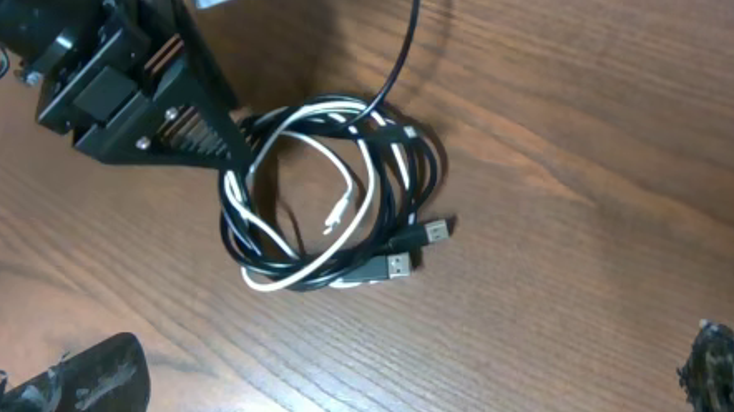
1. Nearer to camera: the spot at (82, 401), or the spot at (517, 125)?
The spot at (82, 401)
2. What depth does the camera see the spot at (40, 241) at?
391 millimetres
3. How far away does the spot at (658, 117) sit from the point where this was shot?
295 millimetres
4. Determine the distance from the spot at (450, 293) to the spot at (40, 241).
289 millimetres
5. Let me know the depth of the spot at (419, 175).
323 millimetres
6. Taking depth into account, what's the distance between the spot at (658, 117) and the spot at (419, 175)?
142 millimetres
7. At what distance from the camera does the spot at (535, 50) appear?
324 millimetres
